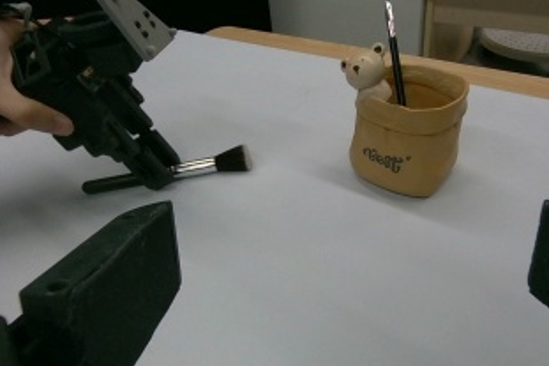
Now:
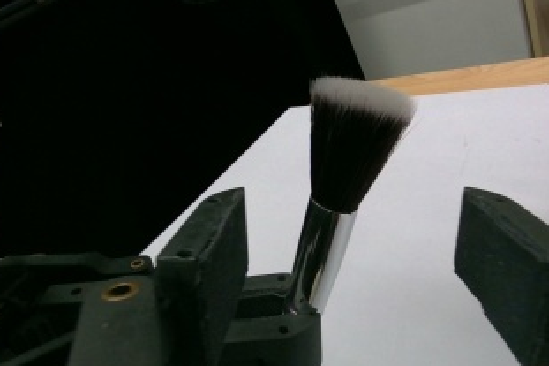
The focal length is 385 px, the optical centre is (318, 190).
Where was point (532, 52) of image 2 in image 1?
hidden
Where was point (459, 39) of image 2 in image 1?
[367, 37]
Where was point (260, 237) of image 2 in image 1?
hidden
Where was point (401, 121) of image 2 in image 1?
moved
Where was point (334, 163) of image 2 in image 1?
moved
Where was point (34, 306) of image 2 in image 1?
moved
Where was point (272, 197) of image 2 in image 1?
hidden
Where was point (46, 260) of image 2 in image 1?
moved
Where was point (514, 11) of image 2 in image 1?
[415, 28]
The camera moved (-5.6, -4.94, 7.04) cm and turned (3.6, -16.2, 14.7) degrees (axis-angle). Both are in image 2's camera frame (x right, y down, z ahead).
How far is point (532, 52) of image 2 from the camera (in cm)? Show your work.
In image 1: hidden, so can't triangulate
Depth ≈ 137.9 cm
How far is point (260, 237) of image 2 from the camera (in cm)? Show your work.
In image 1: hidden, so can't triangulate
Depth ≈ 41.4 cm
